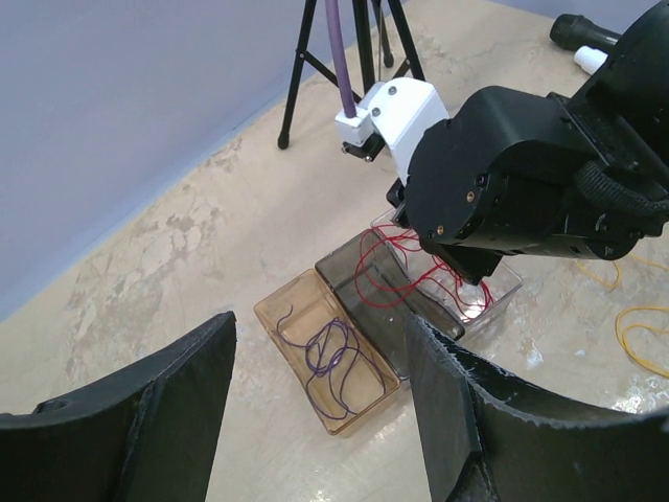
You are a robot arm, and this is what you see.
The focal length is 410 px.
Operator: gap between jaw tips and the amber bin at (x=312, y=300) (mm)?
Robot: 362
